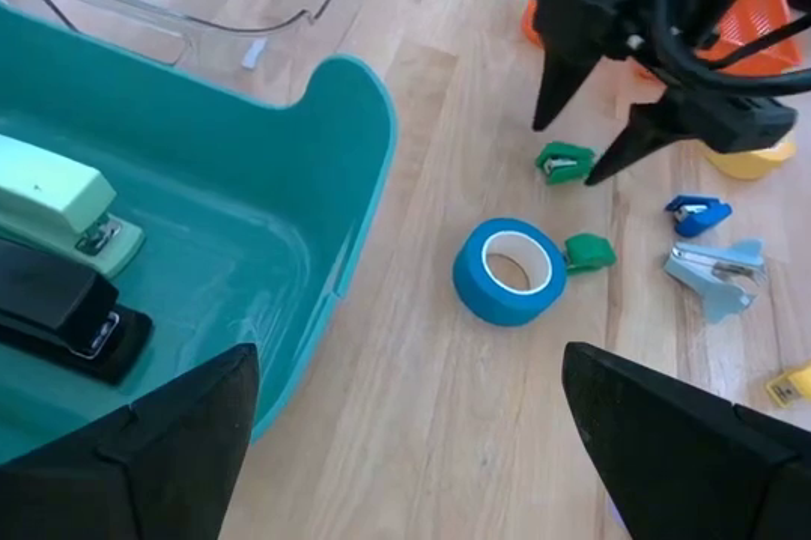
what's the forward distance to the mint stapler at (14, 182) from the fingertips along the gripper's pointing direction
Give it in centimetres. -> 12
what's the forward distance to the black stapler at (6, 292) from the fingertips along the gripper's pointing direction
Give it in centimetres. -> 8
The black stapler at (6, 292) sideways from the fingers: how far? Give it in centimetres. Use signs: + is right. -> -15
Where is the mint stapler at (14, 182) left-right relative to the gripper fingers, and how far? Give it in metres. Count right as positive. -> -0.17
